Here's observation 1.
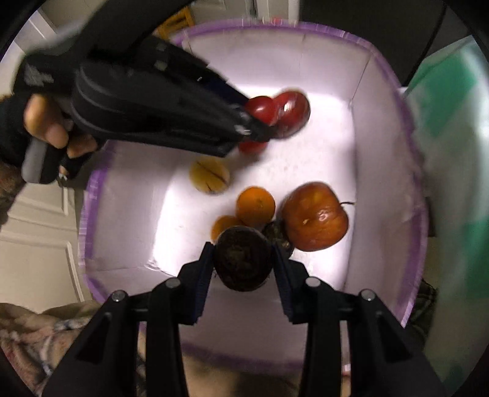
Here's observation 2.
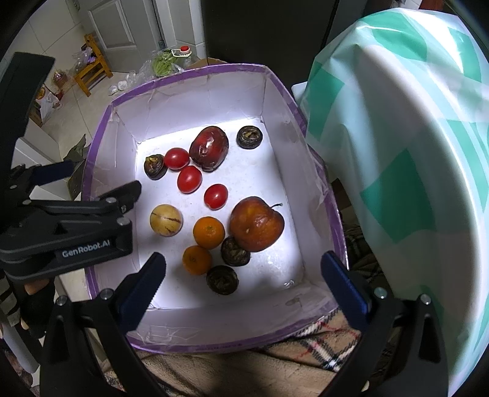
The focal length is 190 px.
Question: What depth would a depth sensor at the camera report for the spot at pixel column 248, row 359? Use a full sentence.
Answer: The spot at pixel column 248, row 359 appears at a camera distance of 142 millimetres.

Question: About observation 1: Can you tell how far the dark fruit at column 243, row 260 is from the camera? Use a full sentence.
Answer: The estimated depth of the dark fruit at column 243, row 260 from the camera is 101 millimetres.

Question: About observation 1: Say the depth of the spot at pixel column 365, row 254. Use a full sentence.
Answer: The range from the camera to the spot at pixel column 365, row 254 is 159 millimetres.

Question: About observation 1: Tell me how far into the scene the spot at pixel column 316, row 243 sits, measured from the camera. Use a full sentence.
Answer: The distance between the lens and the spot at pixel column 316, row 243 is 149 millimetres.

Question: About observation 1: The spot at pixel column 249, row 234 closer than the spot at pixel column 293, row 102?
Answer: Yes

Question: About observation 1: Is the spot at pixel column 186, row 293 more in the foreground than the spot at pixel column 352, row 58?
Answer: Yes

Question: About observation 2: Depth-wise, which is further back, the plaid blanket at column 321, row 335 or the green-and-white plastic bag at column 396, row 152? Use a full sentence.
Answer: Comparing how far the plaid blanket at column 321, row 335 and the green-and-white plastic bag at column 396, row 152 are from the camera, the farther is the plaid blanket.

